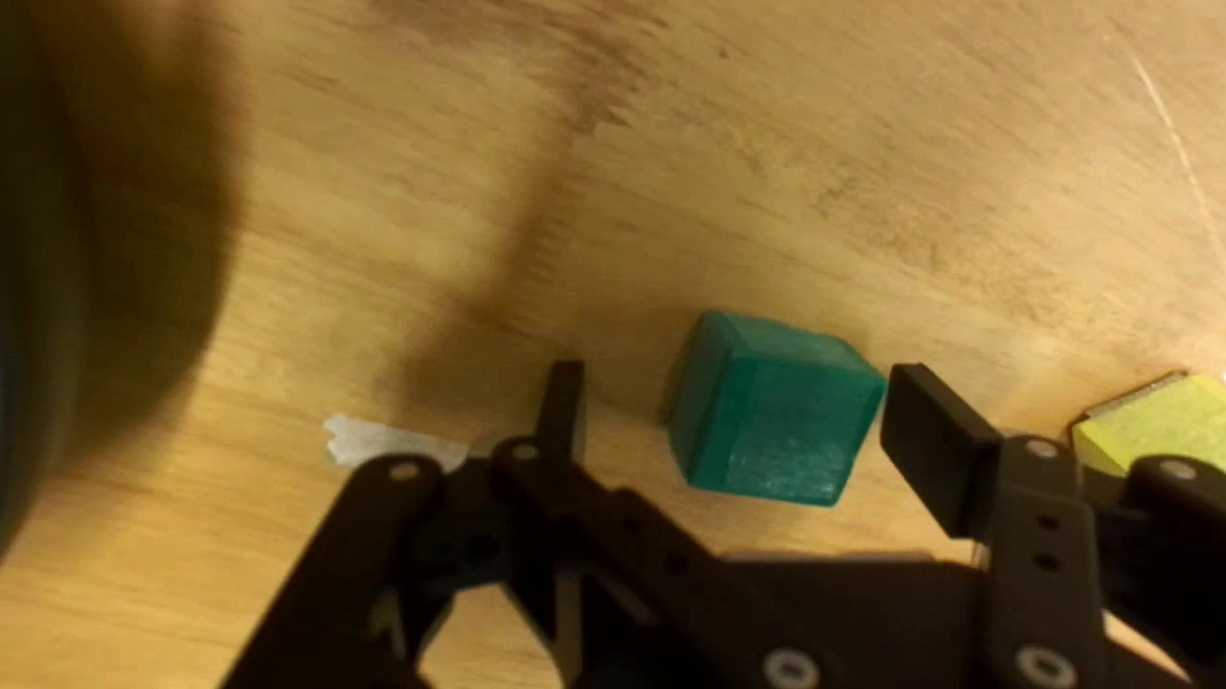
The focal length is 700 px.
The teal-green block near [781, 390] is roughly 0.04 metres across.
